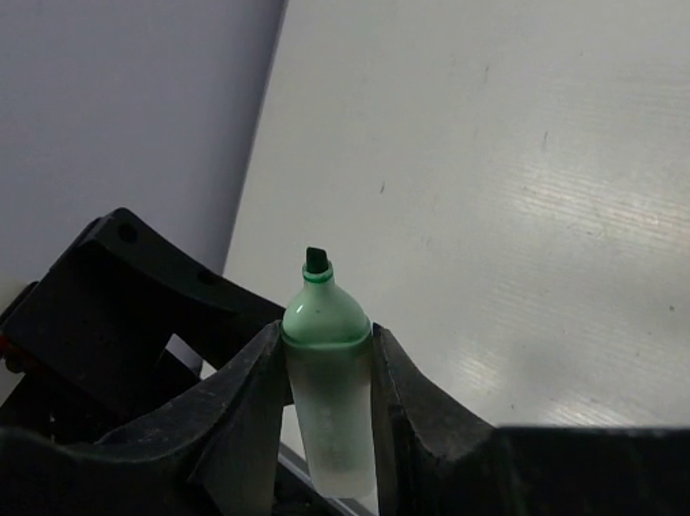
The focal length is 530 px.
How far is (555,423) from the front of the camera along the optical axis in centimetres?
41.0

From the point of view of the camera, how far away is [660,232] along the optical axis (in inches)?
14.66

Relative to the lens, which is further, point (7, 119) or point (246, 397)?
point (7, 119)

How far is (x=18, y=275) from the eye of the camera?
56.7 cm

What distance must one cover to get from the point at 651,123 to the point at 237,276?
0.481 meters

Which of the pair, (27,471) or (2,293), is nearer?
(27,471)

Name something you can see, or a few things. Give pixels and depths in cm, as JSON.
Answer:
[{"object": "green marker", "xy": [330, 405], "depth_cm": 14.7}]

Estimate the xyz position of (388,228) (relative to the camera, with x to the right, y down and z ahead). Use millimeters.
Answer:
(43, -29, 530)

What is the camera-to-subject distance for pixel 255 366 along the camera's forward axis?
0.365 feet

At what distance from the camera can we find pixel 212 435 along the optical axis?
75 millimetres

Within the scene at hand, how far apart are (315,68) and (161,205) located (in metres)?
0.250

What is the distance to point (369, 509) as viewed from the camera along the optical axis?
0.519 metres

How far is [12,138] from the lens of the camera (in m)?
0.530

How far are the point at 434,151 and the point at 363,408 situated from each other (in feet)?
1.264

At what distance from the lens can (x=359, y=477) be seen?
17.0 centimetres

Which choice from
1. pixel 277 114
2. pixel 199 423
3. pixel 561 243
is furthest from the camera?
pixel 277 114

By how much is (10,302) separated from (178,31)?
536mm

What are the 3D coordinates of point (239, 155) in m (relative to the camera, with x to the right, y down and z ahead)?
(-0.142, -0.138, 0.723)
